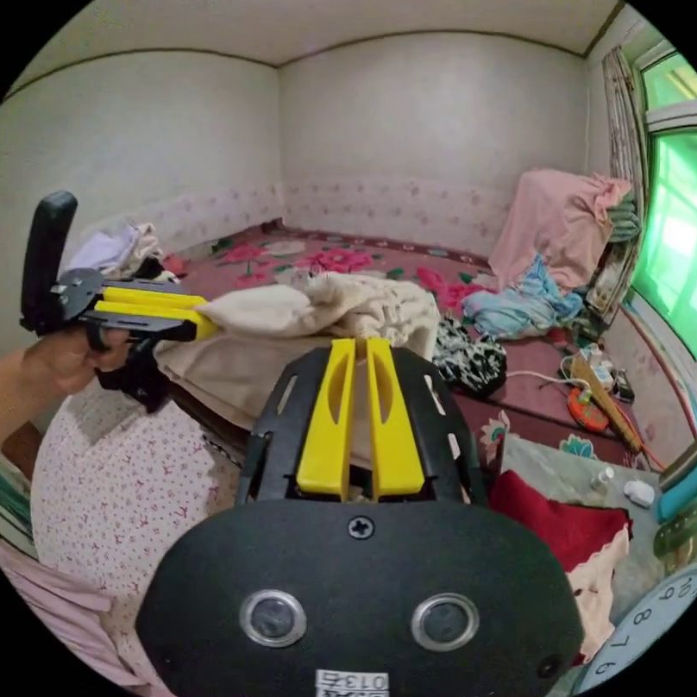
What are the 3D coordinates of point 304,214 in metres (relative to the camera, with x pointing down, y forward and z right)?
(-1.563, 2.547, -0.531)

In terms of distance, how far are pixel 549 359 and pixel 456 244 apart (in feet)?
4.723

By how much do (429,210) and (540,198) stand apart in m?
1.004

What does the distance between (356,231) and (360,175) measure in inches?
22.69

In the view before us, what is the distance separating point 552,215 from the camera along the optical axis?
939 mm

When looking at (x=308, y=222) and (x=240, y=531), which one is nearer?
(x=240, y=531)

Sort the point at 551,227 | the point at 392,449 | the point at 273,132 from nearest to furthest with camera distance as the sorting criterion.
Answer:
the point at 392,449, the point at 551,227, the point at 273,132

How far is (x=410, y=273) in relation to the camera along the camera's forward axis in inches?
60.12

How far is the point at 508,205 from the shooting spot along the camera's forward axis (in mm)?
1483

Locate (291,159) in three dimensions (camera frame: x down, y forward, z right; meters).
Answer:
(-2.140, 2.208, -0.664)

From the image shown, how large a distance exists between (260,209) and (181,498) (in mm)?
2822

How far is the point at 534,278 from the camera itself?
1.061 meters

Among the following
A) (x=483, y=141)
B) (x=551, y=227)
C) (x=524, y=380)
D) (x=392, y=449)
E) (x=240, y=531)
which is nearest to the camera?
(x=240, y=531)

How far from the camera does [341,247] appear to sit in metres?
2.029

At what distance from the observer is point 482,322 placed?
994 mm

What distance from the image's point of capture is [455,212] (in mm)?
1749

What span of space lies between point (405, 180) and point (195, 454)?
235.4 cm

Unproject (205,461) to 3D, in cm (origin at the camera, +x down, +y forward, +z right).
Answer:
(28.1, 50.2, -35.5)

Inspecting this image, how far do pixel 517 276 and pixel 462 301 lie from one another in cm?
47.9

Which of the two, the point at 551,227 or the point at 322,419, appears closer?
the point at 322,419

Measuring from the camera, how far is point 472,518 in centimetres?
4.4

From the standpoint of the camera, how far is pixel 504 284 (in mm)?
1313

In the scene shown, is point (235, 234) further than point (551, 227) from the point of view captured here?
Yes
